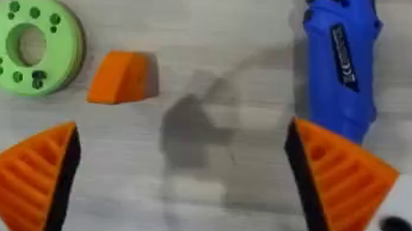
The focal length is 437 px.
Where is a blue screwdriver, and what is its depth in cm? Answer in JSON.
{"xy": [341, 19], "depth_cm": 30.9}
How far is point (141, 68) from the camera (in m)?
0.355
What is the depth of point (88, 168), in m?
0.390
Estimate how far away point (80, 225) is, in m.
0.395
